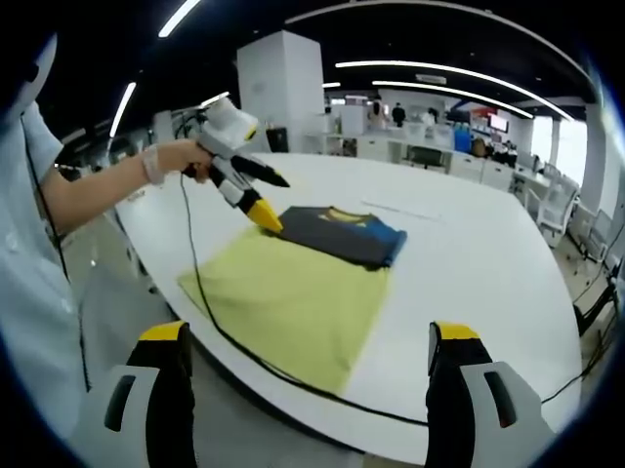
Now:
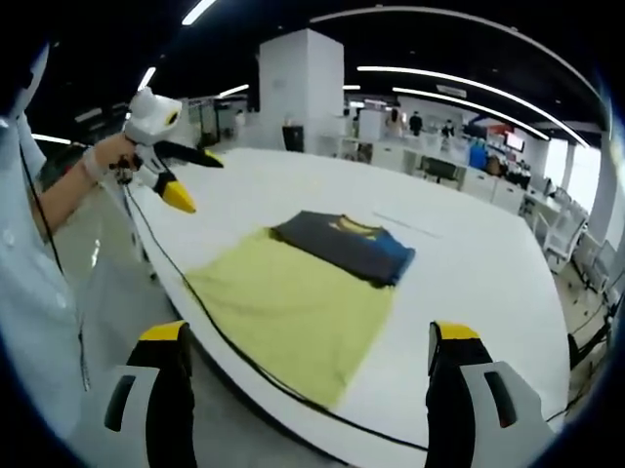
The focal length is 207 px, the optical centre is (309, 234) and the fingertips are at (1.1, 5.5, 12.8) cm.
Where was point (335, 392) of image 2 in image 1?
[339, 378]
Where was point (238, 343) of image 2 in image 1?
[238, 338]
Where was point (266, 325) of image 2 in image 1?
[264, 317]
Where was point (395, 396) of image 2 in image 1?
[401, 376]
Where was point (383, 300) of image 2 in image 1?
[378, 283]
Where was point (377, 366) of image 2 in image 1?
[379, 347]
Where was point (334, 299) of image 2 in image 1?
[329, 286]
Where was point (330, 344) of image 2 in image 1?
[329, 330]
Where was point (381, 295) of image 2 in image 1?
[376, 278]
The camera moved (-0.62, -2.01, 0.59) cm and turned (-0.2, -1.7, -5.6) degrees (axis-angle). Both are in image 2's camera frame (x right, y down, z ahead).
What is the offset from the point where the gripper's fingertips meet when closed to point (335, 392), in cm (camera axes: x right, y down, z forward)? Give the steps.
In image 1: (339, 378)
Lens distortion: too large to triangulate
Estimated depth ≈ 20.7 cm
Right of the camera ≈ 3.4 cm
Down from the camera ≈ 20.3 cm
From the fingertips = (right, down, depth) − fingertips = (3.4, 20.3, 20.7) − (1.1, 5.5, 12.8) = (2.3, 14.8, 7.9) cm
Between the fingers? no
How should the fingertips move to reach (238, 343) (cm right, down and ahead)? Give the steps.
In image 1: (238, 338)
Lens distortion: too large to triangulate
Estimated depth ≈ 26.7 cm
Right of the camera ≈ -10.6 cm
Down from the camera ≈ 16.5 cm
From the fingertips = (right, down, depth) − fingertips = (-10.6, 16.5, 26.7) − (1.1, 5.5, 12.8) = (-11.7, 11.0, 13.9) cm
Between the fingers? no
